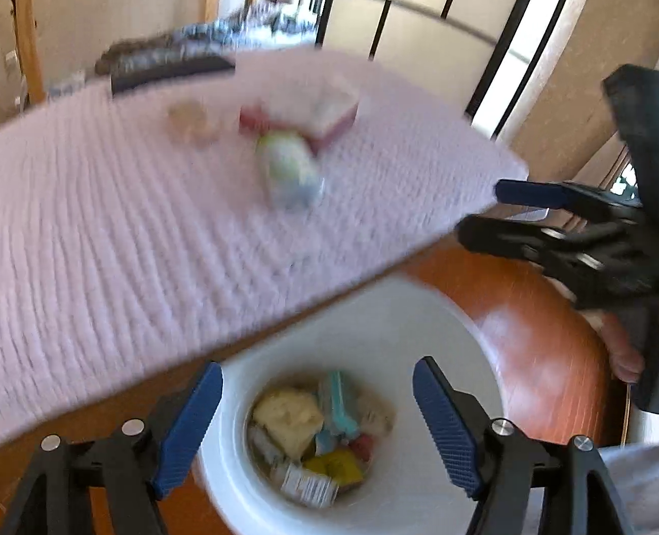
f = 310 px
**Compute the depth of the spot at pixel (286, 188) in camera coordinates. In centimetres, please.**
Approx. 19.5 centimeters

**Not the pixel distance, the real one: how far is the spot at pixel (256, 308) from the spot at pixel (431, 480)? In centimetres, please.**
Approx. 28.6 centimeters

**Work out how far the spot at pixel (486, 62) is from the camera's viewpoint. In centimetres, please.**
Approx. 93.5 centimeters

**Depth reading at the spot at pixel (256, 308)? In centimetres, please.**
Approx. 16.1 centimeters

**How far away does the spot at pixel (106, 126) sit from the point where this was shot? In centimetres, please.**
Approx. 23.3 centimeters

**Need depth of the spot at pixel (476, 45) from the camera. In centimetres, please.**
Approx. 89.5 centimeters

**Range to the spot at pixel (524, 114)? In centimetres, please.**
Approx. 127.6 centimeters

